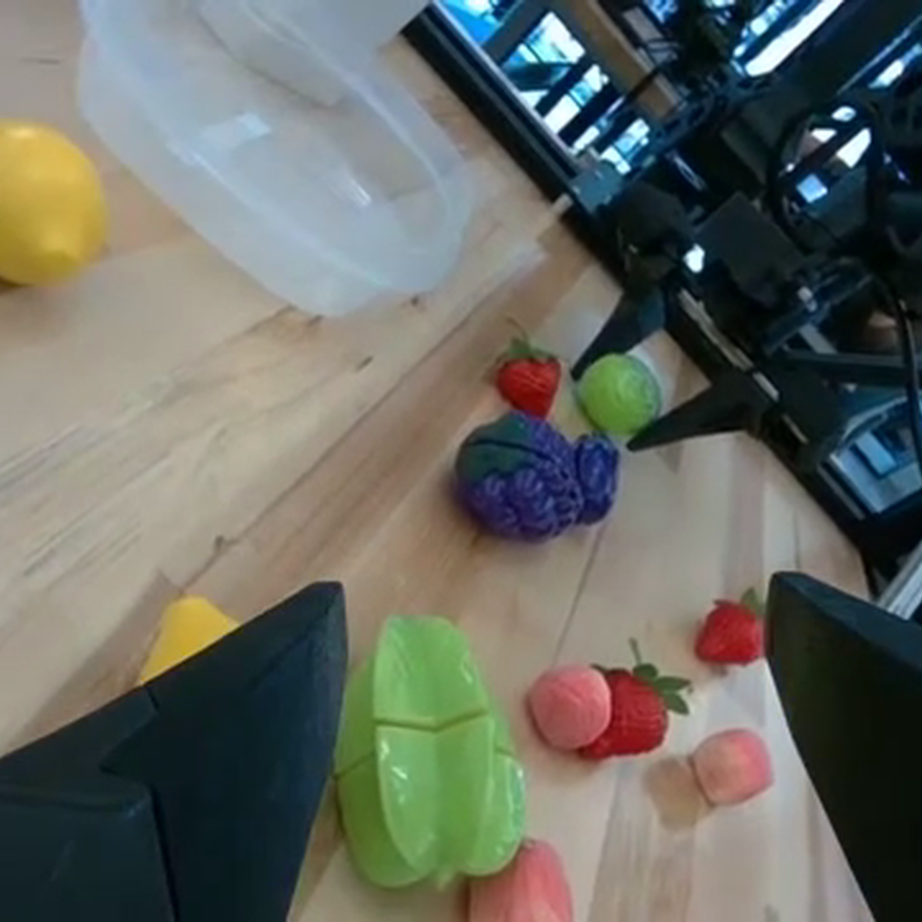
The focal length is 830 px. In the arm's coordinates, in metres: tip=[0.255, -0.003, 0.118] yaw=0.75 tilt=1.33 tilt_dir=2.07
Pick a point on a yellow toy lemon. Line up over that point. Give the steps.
Yellow toy lemon: pixel (16, 177)
Where the gripper would land: (84, 908)
Offset right in the image ≈ -0.098 m
Offset up in the image ≈ 0.149 m
Image right, in the arm's axes = (cos(yaw), sin(yaw)) = (cos(0.75), sin(0.75)) = (0.732, 0.682)
Image up, in the arm's axes = (-sin(yaw), cos(yaw)) = (-0.682, 0.732)
Move = offset right × image right + offset up × image up = -0.098 × (0.732, 0.682) + 0.149 × (-0.682, 0.732) = (-0.173, 0.042) m
Goal = tip + move = (0.255, -0.003) + (-0.173, 0.042) = (0.082, 0.039) m
Length of the move = √((-0.173)² + 0.042²) = 0.178 m
Lined up before the move (within 0.02 m)? 0.178 ≥ 0.02, so no
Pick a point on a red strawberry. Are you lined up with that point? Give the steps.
Red strawberry: pixel (649, 692)
Where the gripper would land: (84, 908)
Offset right in the image ≈ 0.168 m
Offset up in the image ≈ 0.116 m
Image right, in the arm's axes = (cos(yaw), sin(yaw)) = (cos(0.75), sin(0.75)) = (0.732, 0.682)
Image up, in the arm's axes = (-sin(yaw), cos(yaw)) = (-0.682, 0.732)
Move = offset right × image right + offset up × image up = 0.168 × (0.732, 0.682) + 0.116 × (-0.682, 0.732) = (0.044, 0.199) m
Goal = tip + move = (0.255, -0.003) + (0.044, 0.199) = (0.299, 0.196) m
Length of the move = √(0.044² + 0.199²) = 0.204 m
Lined up (within 0.02 m)? 0.204 ≥ 0.02, so no
